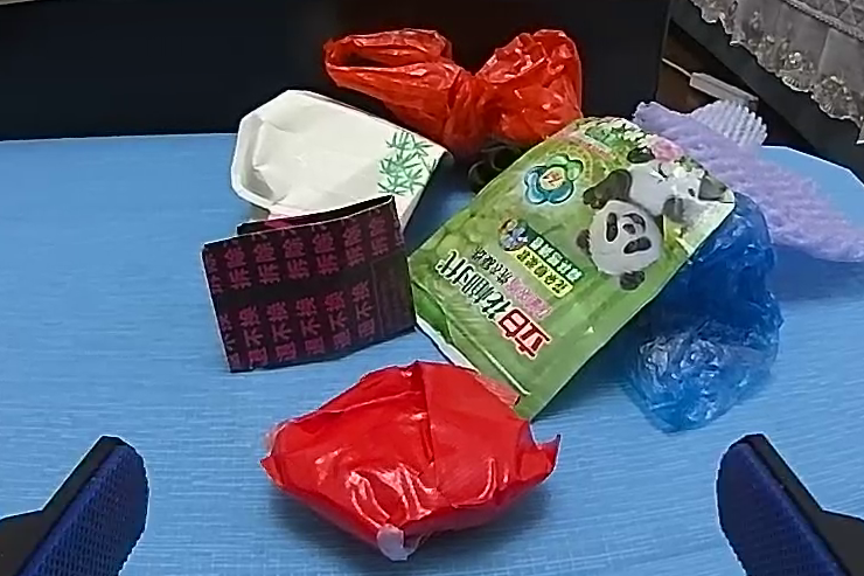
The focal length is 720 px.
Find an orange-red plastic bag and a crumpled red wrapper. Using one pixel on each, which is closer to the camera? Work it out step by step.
Orange-red plastic bag: at (459, 80), depth ≈ 35.8 cm
Crumpled red wrapper: at (406, 465), depth ≈ 19.2 cm
Comparison: 19.2 < 35.8
Answer: crumpled red wrapper
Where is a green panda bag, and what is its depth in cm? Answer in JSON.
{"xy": [570, 255], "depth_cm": 27.4}
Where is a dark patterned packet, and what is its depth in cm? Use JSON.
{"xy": [307, 284], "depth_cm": 25.8}
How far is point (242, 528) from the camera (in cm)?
20.4
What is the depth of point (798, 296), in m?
0.312
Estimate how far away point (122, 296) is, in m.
0.294
